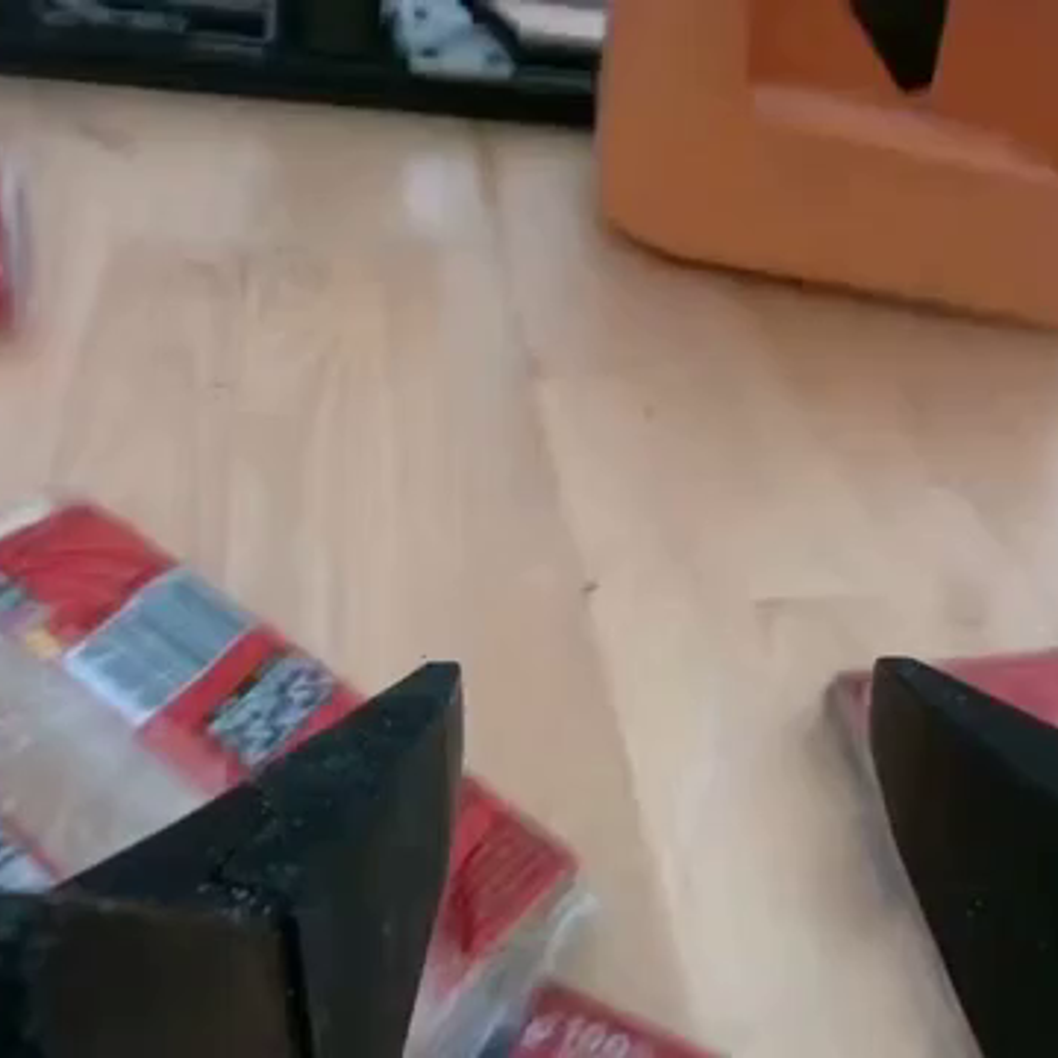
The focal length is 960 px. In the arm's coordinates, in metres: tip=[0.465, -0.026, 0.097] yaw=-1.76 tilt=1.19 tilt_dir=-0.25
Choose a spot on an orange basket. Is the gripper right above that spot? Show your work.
Orange basket: pixel (994, 189)
Where the gripper would land: (558, 995)
Error right in the image ~ 0.148 m
Error up in the image ~ 0.270 m
Image right, in the arm's axes = (cos(yaw), sin(yaw)) = (cos(-1.76), sin(-1.76)) = (-0.188, -0.982)
Image up, in the arm's axes = (-sin(yaw), cos(yaw)) = (0.982, -0.188)
Move = error right * image right + error up * image up = 0.148 * (-0.188, -0.982) + 0.270 * (0.982, -0.188) = (0.237, -0.196) m
Target = tip + move = (0.465, -0.026) + (0.237, -0.196) = (0.702, -0.222) m
Length of the move = sqrt(0.237**2 + (-0.196)**2) = 0.308 m
Lined up (within 0.02 m)? 0.308 >= 0.02, so no
